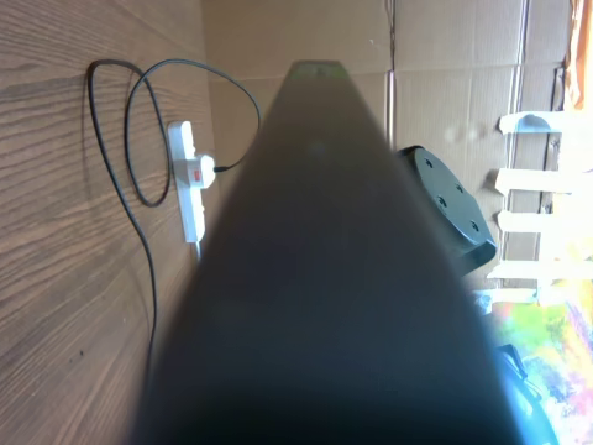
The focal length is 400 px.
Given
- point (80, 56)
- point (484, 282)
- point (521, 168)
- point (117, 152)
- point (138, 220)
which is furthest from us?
point (484, 282)

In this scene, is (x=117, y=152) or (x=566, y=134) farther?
(x=566, y=134)

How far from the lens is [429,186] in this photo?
0.627 feet

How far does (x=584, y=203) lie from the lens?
41.37 inches

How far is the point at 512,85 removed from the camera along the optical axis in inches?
38.29

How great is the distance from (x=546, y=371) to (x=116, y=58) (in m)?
1.344

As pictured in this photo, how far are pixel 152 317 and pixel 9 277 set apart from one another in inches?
10.77

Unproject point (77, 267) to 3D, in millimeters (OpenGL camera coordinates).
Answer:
(-197, -41, -353)

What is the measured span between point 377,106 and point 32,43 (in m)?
0.797

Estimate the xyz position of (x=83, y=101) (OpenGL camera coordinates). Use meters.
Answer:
(-0.204, 0.115, -0.377)

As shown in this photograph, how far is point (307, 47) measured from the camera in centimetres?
94.1

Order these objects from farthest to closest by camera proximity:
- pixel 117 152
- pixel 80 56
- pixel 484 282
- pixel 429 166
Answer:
pixel 484 282 → pixel 117 152 → pixel 80 56 → pixel 429 166

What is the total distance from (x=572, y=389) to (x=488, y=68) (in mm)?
967

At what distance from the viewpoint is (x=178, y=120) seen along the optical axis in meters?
0.691

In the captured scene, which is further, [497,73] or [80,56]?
[497,73]

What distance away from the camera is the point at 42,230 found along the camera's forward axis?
306 millimetres

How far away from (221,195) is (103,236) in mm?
646

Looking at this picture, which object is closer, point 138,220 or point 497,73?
point 138,220

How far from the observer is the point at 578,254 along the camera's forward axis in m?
1.088

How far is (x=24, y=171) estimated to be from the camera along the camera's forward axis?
0.288 metres

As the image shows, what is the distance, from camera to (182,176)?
644 mm

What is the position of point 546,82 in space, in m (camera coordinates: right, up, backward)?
(0.601, 0.337, -0.972)

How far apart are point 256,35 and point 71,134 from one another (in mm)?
691
